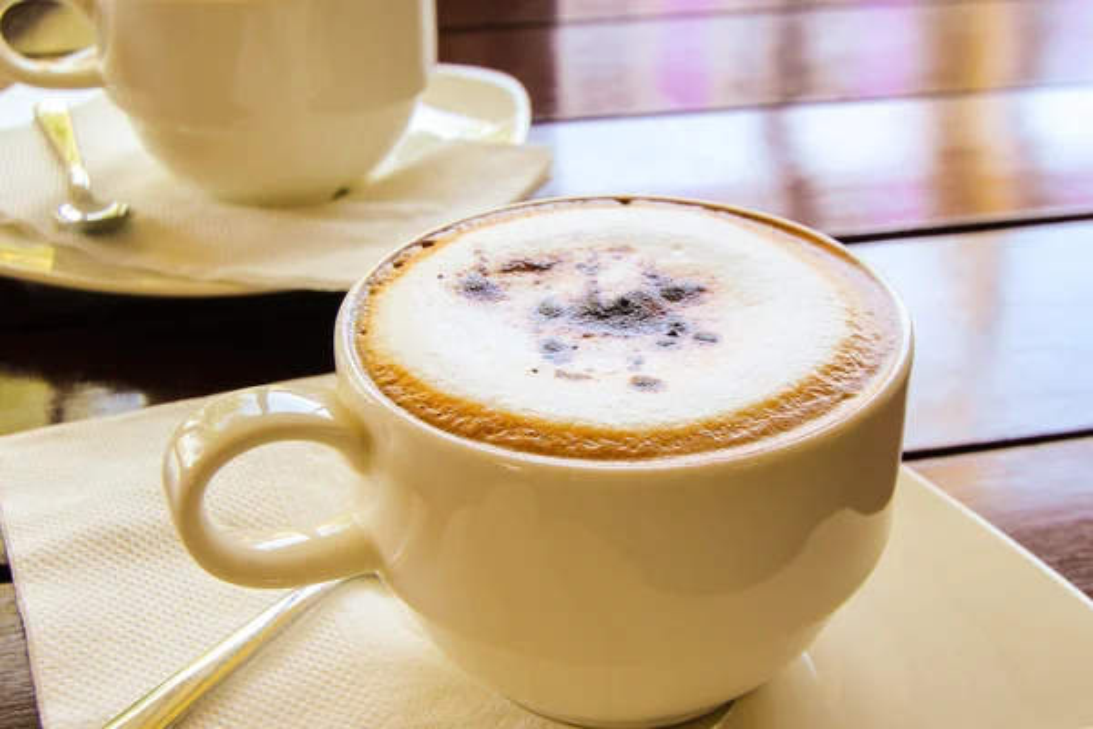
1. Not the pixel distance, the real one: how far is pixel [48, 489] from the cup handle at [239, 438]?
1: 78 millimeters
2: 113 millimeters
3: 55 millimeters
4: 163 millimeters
1
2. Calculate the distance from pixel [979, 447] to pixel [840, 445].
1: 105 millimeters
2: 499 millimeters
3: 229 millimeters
1
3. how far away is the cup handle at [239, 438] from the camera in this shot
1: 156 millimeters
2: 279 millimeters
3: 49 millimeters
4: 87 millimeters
2
